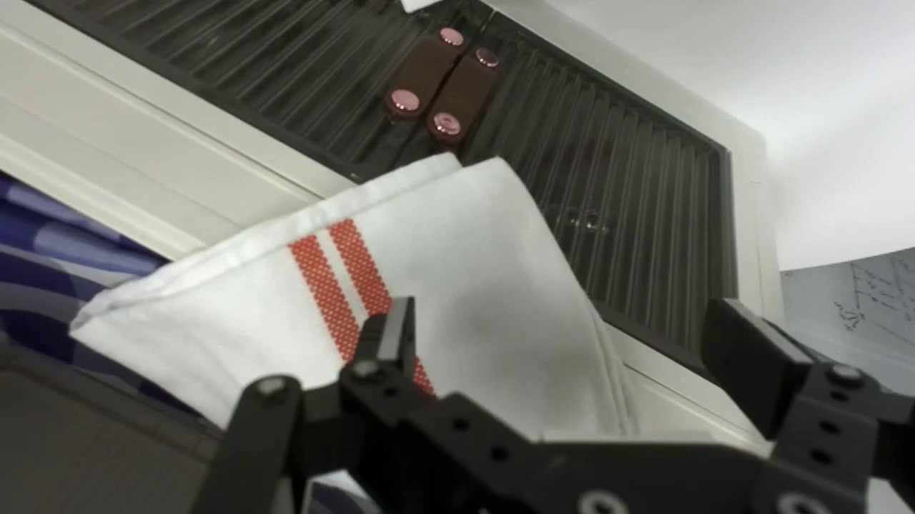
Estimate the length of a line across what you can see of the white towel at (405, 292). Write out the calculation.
True size ≈ 18.4 cm
Edge pixels: (128, 283), (587, 299)
Size in pixels = √((587 − 128)² + (299 − 283)²) = 459 px
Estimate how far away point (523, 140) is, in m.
0.303
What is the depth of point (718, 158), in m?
0.368
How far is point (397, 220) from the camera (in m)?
0.201
